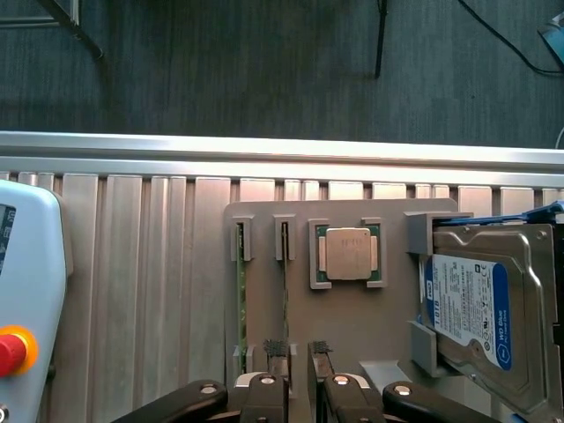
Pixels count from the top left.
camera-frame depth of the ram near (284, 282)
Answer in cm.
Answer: 29.6 cm
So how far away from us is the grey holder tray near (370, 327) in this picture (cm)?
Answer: 30.1 cm
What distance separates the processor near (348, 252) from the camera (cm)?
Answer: 29.0 cm
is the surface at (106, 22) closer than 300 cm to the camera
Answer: yes
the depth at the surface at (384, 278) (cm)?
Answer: 29.2 cm
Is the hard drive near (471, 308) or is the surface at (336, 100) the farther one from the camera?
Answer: the surface at (336, 100)
